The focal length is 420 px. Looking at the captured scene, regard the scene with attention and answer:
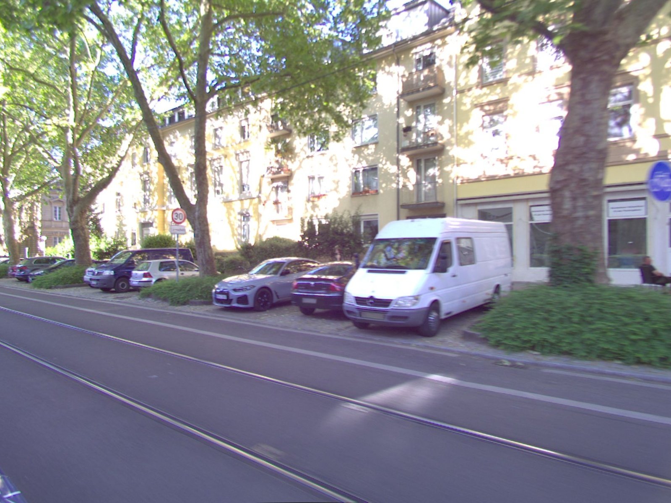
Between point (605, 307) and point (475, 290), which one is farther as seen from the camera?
point (475, 290)

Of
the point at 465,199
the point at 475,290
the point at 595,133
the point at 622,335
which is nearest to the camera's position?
the point at 622,335

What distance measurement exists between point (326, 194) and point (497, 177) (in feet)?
34.0

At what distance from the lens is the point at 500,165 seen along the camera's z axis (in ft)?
65.2

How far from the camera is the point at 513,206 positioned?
19497 mm

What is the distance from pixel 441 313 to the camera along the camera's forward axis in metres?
8.71

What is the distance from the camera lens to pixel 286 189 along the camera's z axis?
27.8 m

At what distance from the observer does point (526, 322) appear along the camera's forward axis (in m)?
7.47

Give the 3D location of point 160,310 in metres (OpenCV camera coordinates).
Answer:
(-5.54, 1.83, 12.95)

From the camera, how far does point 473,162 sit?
20.5m

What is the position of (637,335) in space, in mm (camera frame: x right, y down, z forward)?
(4477, 1217, 6527)

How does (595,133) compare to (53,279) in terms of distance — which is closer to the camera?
(595,133)

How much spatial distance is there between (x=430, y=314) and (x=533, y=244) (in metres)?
12.9

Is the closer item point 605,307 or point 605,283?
point 605,307

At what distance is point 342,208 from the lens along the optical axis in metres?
25.1

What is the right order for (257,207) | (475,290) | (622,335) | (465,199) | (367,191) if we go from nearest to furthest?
(622,335), (475,290), (465,199), (367,191), (257,207)

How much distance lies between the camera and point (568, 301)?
7536 millimetres

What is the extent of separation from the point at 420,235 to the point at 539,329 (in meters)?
3.02

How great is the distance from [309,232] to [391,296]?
46.3 ft

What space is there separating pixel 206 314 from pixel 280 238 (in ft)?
45.9

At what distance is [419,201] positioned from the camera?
2257 cm

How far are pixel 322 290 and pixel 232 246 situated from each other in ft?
72.2

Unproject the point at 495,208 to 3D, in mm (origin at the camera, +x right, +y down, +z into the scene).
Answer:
(7394, -1926, 19985)
